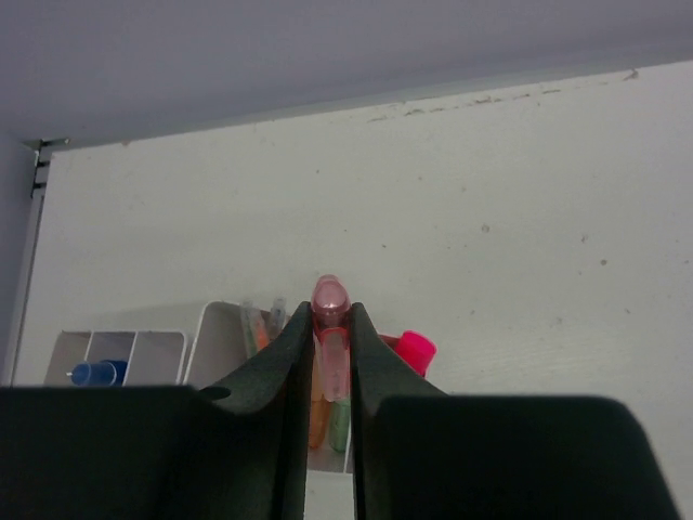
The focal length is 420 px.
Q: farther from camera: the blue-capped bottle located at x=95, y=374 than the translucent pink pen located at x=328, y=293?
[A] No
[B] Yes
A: B
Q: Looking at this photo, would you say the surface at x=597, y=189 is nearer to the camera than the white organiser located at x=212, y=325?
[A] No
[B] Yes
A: A
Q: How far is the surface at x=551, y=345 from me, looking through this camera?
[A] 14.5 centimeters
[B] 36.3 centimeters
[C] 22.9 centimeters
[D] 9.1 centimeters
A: B
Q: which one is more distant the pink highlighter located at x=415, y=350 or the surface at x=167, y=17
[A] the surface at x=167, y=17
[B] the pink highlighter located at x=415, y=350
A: A
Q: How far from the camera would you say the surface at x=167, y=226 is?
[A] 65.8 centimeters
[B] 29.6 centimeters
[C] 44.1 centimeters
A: C
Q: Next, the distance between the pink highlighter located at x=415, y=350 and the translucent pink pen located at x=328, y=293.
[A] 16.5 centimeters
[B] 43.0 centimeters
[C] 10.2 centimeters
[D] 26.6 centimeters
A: A
